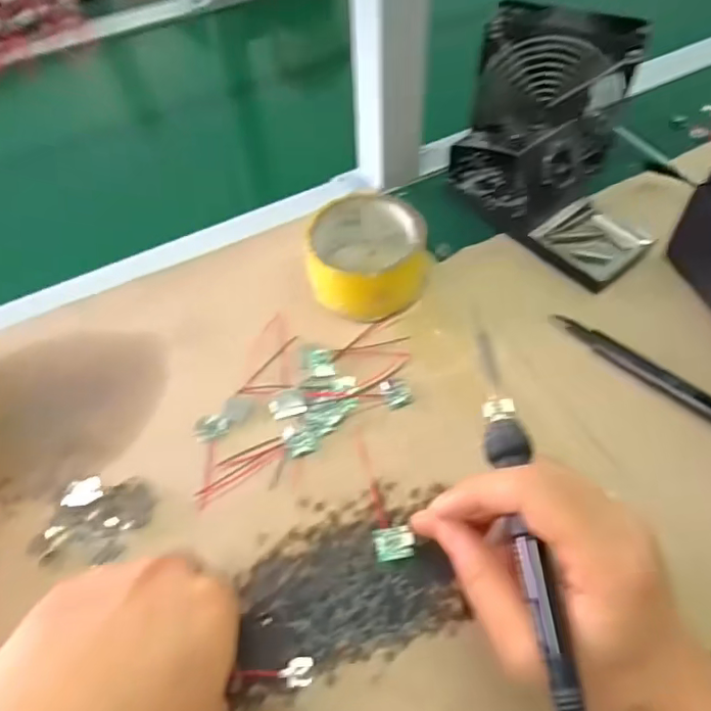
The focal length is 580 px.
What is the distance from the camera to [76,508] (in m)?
0.35

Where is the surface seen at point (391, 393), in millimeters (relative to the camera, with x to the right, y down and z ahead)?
(24, 26, 391)

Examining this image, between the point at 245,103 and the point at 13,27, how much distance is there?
1.012 ft

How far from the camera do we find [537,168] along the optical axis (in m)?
0.43

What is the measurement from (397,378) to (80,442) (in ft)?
0.71

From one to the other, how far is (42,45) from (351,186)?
46.7cm

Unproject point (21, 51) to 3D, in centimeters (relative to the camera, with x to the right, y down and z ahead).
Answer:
(-39.9, -36.3, 69.9)

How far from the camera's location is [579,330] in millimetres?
418

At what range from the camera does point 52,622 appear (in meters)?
0.23

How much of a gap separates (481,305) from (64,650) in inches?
13.09

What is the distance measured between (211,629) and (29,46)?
75.2 centimetres

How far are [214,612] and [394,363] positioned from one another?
0.21 m

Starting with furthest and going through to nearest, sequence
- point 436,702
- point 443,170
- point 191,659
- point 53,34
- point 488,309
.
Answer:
point 53,34, point 443,170, point 488,309, point 436,702, point 191,659

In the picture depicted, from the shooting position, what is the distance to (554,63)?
468 mm

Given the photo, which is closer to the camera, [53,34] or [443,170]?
[443,170]

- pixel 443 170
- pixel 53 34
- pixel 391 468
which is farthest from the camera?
pixel 53 34

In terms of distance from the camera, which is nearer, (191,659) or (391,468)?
(191,659)

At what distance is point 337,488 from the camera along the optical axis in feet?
1.17

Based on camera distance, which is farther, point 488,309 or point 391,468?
point 488,309

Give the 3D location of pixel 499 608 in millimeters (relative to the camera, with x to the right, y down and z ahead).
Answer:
(63, 112, 258)

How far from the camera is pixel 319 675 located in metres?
0.30

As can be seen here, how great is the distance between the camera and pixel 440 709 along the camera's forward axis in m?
0.29

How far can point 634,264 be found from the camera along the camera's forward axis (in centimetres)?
45.1
